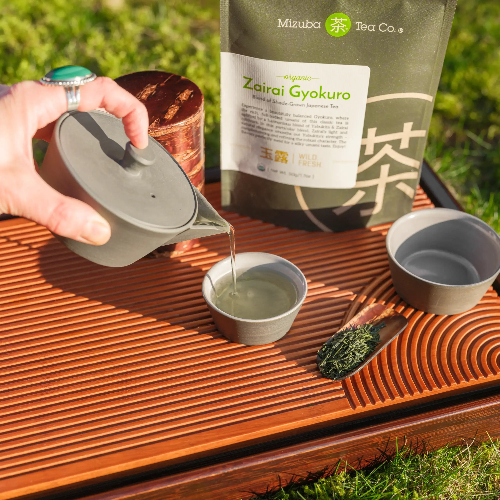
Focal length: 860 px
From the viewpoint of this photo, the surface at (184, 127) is 0.553 m away.
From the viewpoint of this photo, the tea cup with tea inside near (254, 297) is 0.542 m away.
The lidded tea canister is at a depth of 0.547 m.
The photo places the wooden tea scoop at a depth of 0.537 m.
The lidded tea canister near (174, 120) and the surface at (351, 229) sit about 0.159 m from each other.
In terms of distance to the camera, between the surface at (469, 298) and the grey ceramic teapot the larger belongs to the surface at (469, 298).
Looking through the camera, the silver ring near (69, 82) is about 0.460 m away.
